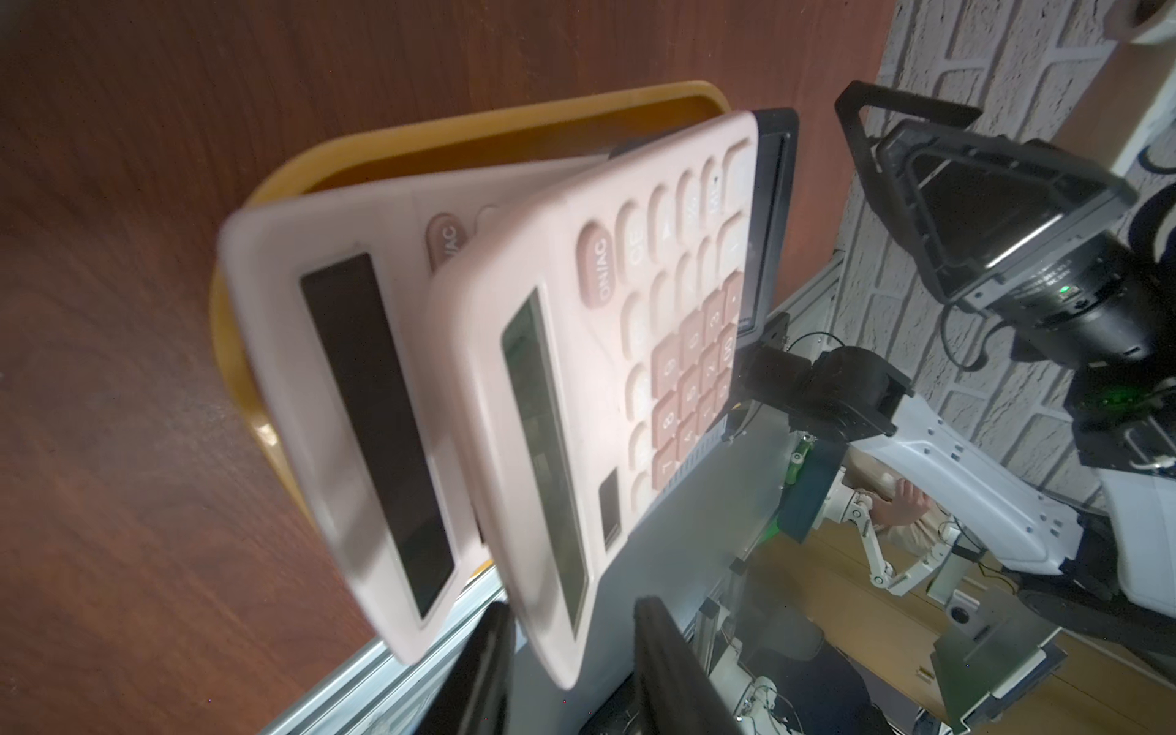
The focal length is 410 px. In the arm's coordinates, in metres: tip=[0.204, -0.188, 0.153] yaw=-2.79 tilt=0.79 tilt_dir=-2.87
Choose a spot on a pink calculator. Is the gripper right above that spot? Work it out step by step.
Pink calculator: pixel (606, 382)
Spot straight below the gripper: (563, 596)
Gap right in the image ≈ 0.026 m
Gap up in the image ≈ 0.039 m
Image right, in the arm's axes = (cos(yaw), sin(yaw)) = (cos(-2.79), sin(-2.79)) = (-0.939, -0.344)
Image up, in the arm's axes = (-sin(yaw), cos(yaw)) = (0.344, -0.939)
Move = gap right × image right + gap up × image up = 0.026 × (-0.939, -0.344) + 0.039 × (0.344, -0.939) = (-0.011, -0.046) m
Goal = tip + move = (0.204, -0.188) + (-0.011, -0.046) = (0.193, -0.234) m
Length of the move = √((-0.011)² + (-0.046)²) = 0.047 m
Lined up (within 0.02 m)? 0.047 ≥ 0.02, so no
